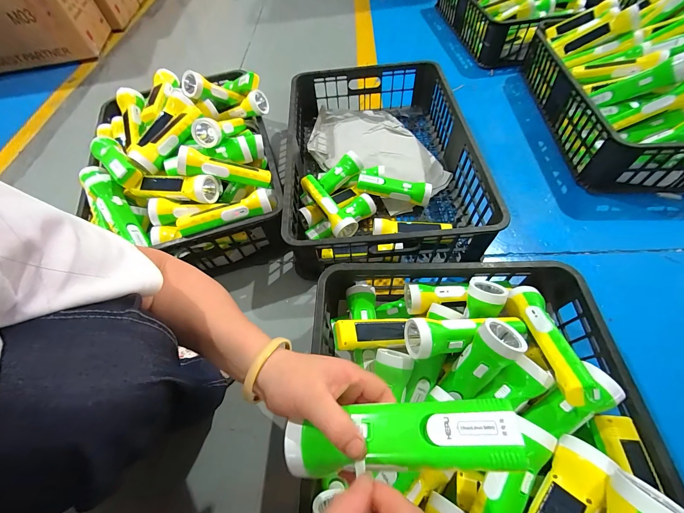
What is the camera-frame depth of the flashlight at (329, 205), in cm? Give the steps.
Edge pixels: (300, 180), (354, 234)
Real size across the view ≈ 16.4 cm
Apparent size = √((354 − 300)² + (234 − 180)²) = 76 px
Focal length ≈ 290 px
Depth = focal length × real size ÷ apparent size = 290 × 16.4 ÷ 76 = 62.6 cm
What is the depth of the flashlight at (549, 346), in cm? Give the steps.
Edge pixels: (511, 289), (585, 399)
Real size across the view ≈ 17.8 cm
Apparent size = √((585 − 511)² + (399 − 289)²) = 133 px
Depth = focal length × real size ÷ apparent size = 290 × 17.8 ÷ 133 = 38.8 cm
